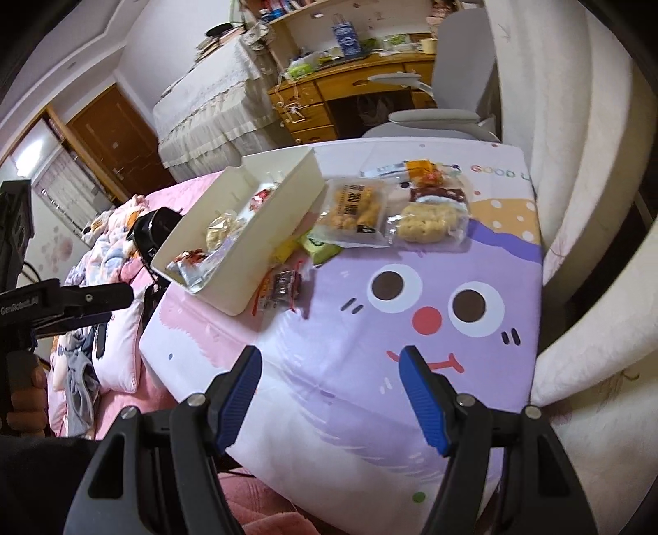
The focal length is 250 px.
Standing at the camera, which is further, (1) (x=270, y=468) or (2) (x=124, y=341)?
(2) (x=124, y=341)

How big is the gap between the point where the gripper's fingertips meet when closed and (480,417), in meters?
0.082

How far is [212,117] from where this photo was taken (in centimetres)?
136.0

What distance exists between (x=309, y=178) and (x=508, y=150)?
0.393 metres

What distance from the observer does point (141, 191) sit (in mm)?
2562

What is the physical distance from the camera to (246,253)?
335 mm

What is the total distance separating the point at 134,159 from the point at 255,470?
3.801 meters

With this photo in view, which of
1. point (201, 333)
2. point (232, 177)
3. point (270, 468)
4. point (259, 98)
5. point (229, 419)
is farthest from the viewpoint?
point (259, 98)

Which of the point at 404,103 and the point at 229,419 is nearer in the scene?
the point at 229,419

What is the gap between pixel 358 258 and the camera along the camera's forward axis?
337mm

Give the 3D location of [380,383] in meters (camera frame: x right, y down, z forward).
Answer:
(0.052, 0.103, 0.243)

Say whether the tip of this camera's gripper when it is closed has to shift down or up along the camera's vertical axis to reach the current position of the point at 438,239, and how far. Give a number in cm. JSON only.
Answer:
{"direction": "up", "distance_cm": 9.2}

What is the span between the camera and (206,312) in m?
0.397

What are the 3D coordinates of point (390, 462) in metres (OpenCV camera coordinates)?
(0.059, 0.174, 0.196)

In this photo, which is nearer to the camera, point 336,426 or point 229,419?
point 229,419

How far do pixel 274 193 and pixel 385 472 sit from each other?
1.245 feet

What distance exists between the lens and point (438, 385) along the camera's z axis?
83 mm

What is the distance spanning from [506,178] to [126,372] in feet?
3.332

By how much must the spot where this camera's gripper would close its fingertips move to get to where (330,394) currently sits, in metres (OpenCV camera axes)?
(-0.001, 0.083, 0.127)

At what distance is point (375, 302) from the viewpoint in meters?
0.294

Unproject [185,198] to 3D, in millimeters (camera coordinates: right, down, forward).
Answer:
(-769, -450, 1122)

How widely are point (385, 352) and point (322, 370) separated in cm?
7.4

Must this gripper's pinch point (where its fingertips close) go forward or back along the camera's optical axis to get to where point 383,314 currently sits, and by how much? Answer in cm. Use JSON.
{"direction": "forward", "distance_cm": 15.3}

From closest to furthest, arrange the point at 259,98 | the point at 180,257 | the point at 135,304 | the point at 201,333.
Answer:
the point at 201,333 → the point at 180,257 → the point at 135,304 → the point at 259,98

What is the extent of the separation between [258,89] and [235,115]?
0.240m

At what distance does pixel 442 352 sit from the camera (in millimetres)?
235

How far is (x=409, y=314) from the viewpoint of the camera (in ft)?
0.889
